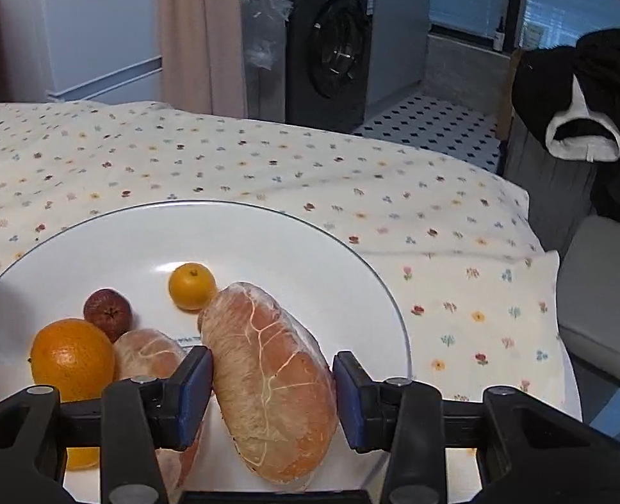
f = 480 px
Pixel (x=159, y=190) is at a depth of 34.9 cm.
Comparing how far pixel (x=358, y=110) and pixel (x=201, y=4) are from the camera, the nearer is pixel (x=201, y=4).
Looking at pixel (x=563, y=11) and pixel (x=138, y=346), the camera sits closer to pixel (x=138, y=346).
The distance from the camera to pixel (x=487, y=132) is 225.0 cm.
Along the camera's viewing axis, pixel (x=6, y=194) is 33.9 cm out.
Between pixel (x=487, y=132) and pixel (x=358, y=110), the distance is 70.6 cm.
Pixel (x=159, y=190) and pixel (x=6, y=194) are 13.9 cm apart.
